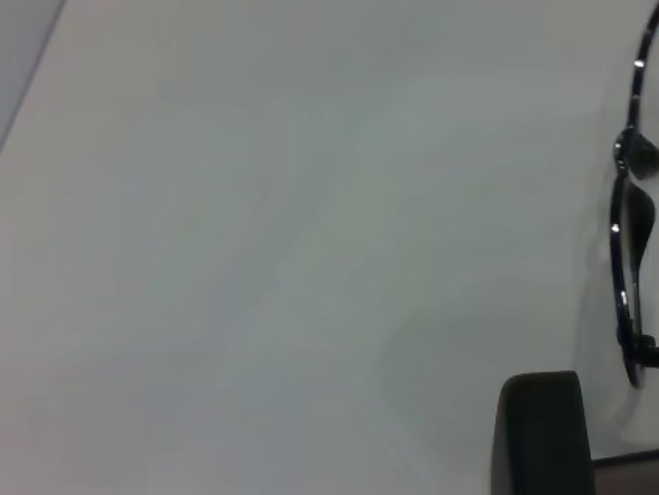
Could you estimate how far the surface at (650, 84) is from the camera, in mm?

about 355 millimetres

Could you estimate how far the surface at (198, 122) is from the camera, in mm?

about 443 millimetres

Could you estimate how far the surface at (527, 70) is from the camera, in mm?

about 384 millimetres

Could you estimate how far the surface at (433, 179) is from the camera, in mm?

about 369 millimetres

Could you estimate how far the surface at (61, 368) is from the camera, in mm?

about 382 millimetres

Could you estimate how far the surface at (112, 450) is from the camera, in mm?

about 348 millimetres

